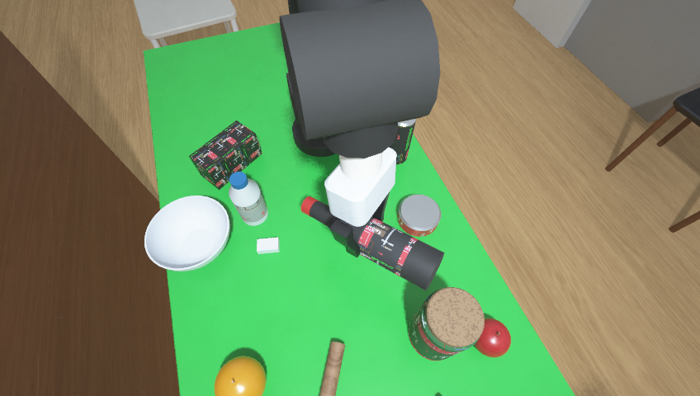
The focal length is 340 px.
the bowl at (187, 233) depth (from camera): 690 millimetres
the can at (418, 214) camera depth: 681 millimetres
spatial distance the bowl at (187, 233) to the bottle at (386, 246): 430 millimetres
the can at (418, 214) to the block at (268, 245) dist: 301 millimetres
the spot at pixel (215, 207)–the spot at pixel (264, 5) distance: 2346 millimetres
